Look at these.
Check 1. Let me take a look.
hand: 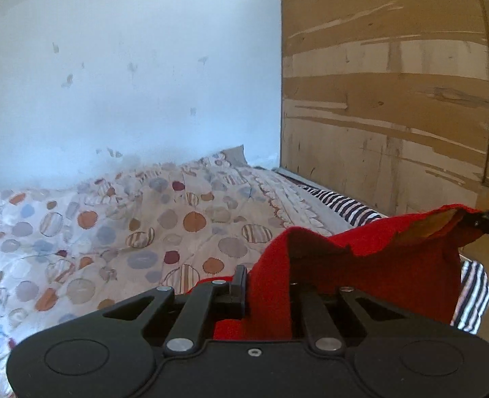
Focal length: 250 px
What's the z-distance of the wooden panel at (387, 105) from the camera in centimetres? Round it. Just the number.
88
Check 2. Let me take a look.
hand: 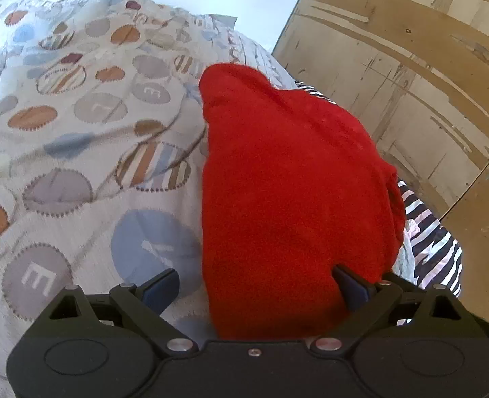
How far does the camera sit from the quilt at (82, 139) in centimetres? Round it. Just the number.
20
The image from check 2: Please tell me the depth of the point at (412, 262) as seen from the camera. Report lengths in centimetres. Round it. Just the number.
26
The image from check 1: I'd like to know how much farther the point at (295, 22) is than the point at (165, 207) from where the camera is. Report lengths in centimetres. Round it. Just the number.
64
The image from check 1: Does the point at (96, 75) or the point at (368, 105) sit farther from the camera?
point at (96, 75)
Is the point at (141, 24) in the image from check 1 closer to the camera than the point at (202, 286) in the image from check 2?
no
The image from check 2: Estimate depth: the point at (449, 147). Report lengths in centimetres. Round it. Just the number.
55
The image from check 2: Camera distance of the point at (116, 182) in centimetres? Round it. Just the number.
19
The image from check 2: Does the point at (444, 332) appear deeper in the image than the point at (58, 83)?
no
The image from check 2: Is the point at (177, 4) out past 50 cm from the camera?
yes
